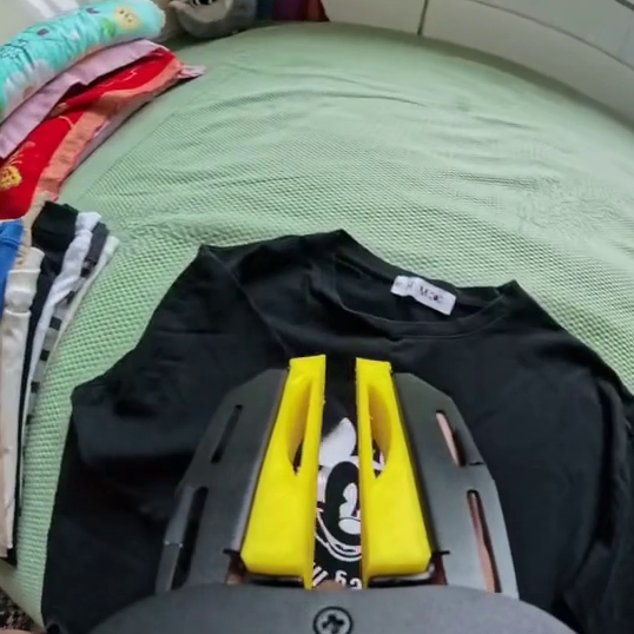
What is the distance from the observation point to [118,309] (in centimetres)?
31.4

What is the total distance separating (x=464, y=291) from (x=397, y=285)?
0.066 meters

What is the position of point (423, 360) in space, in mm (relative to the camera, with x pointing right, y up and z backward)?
(90, -35, -269)

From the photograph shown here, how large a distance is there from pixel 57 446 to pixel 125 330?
0.430 ft

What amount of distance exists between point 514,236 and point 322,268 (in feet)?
0.757

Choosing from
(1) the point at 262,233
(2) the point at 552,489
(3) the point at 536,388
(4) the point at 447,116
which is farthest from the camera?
(4) the point at 447,116

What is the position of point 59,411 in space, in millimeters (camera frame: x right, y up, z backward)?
(-255, -80, -261)

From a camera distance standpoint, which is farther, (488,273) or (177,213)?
(177,213)

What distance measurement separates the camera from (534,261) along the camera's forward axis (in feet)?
1.079

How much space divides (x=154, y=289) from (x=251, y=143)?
0.917ft

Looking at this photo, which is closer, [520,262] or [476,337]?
[476,337]

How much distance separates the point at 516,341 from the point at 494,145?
0.399 meters

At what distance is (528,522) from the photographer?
0.622 feet

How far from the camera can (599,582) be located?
0.466ft

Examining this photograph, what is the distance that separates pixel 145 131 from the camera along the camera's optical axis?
0.544 metres

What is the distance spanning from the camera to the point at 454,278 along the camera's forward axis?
31.2cm

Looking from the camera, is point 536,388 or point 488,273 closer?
point 536,388

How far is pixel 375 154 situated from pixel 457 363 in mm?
318

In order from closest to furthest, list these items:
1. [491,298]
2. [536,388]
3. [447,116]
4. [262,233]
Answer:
[536,388] → [491,298] → [262,233] → [447,116]

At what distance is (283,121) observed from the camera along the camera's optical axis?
0.505 m

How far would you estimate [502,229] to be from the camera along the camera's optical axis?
1.151ft

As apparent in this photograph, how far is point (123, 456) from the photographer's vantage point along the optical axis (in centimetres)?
23.4

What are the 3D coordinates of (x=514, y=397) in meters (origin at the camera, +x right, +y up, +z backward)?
(0.171, -0.065, -0.249)
